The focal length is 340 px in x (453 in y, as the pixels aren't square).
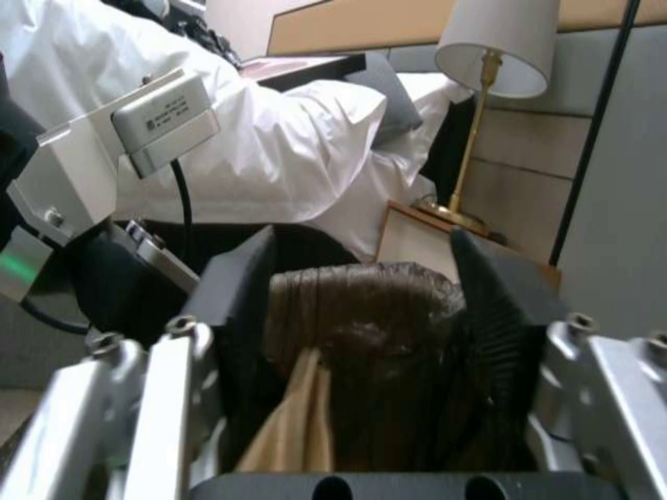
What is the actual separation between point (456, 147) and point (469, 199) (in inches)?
5.42

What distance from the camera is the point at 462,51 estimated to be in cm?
92.5

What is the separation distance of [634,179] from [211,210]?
2.946 feet

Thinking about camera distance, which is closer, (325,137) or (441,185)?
(325,137)

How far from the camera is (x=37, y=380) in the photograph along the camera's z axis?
1.895 feet

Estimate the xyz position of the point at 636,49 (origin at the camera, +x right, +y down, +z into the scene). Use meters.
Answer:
(0.656, -0.326, 0.722)

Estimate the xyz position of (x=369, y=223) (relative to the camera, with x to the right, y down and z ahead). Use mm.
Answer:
(99, -54, 938)

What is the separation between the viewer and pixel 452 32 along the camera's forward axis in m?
0.818

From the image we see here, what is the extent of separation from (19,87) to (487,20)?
85.2 cm

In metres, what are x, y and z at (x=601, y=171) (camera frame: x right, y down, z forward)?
(0.618, -0.134, 0.768)

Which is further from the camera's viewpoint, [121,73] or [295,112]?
[295,112]

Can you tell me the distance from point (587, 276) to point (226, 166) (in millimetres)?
835

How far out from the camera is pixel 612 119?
0.753 m

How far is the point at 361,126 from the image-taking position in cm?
80.6

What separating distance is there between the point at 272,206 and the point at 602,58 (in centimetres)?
79.9

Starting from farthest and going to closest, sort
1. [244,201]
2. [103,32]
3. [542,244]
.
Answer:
1. [542,244]
2. [244,201]
3. [103,32]

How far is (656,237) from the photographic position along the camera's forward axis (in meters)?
0.692

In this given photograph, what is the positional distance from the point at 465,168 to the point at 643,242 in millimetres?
414

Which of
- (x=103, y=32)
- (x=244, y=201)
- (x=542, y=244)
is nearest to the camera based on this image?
(x=103, y=32)

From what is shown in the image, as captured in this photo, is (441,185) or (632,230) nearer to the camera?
(632,230)

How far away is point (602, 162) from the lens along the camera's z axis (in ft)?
2.514

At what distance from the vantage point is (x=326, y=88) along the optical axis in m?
0.806

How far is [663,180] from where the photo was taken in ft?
2.245
